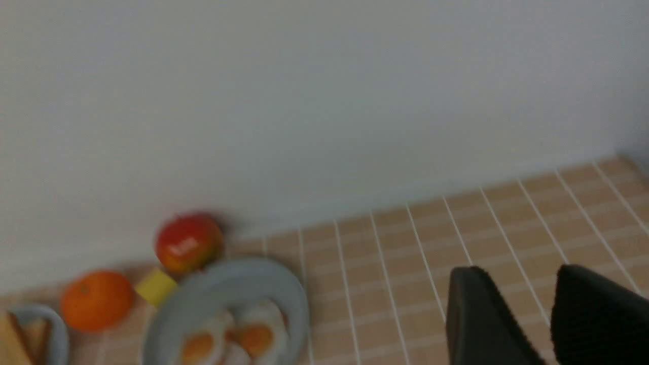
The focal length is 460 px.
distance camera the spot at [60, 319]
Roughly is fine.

About 24 in

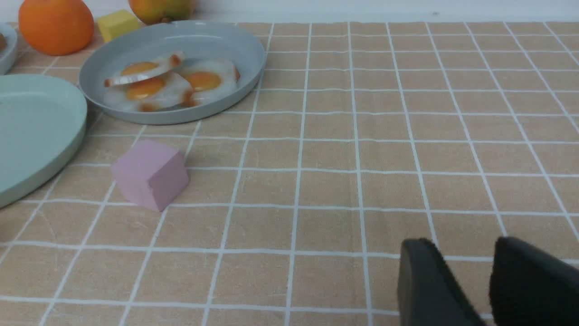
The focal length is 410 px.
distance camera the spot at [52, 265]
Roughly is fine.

About 11 in

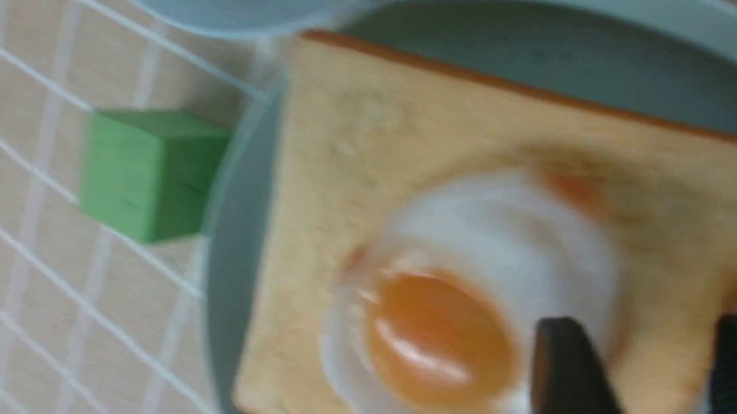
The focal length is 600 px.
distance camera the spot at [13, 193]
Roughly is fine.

About 11 in

